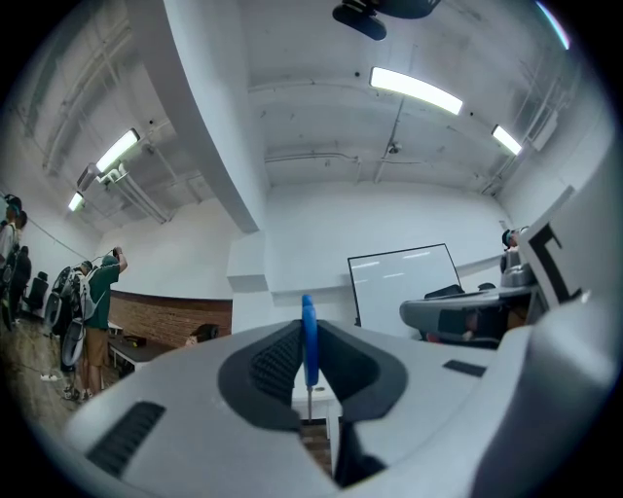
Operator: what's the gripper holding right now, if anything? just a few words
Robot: a thin upright tool with a blue handle
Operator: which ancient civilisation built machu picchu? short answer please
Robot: the inca
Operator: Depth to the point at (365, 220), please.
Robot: roughly 185 centimeters
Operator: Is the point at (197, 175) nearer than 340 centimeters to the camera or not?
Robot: yes
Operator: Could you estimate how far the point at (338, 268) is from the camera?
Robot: roughly 155 centimeters
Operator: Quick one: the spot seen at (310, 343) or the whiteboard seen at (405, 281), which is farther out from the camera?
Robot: the whiteboard
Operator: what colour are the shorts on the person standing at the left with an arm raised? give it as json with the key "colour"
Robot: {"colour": "tan"}
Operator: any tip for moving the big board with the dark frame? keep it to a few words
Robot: hold it by the frame, keep it steady
